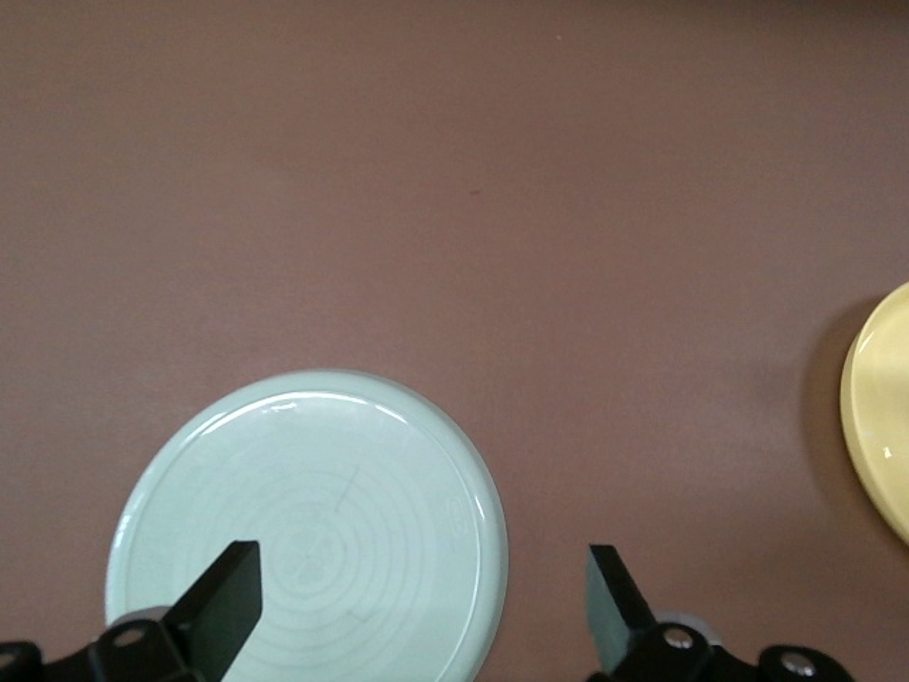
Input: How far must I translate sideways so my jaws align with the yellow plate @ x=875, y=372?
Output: Right: 0.241 meters.
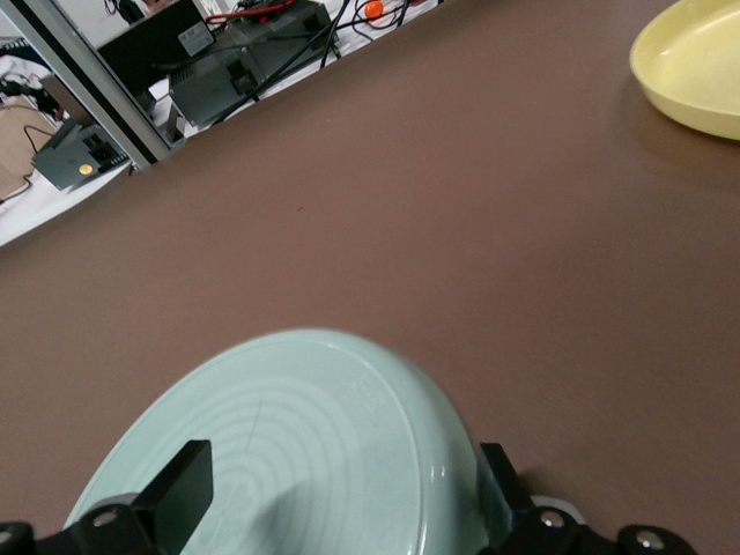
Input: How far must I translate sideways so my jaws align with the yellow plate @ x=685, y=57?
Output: Right: 0.192 meters.
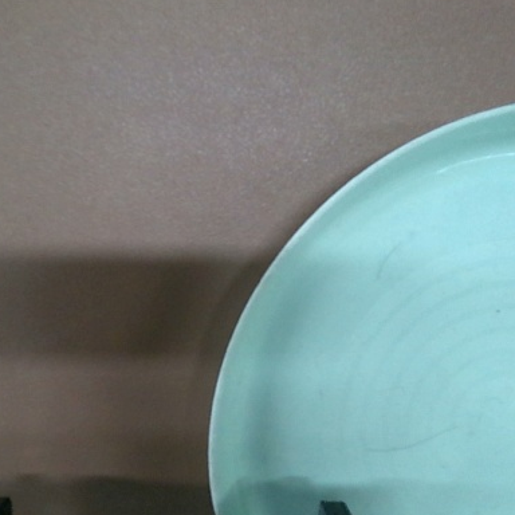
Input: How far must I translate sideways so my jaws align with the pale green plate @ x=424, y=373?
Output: Right: 0.079 meters.
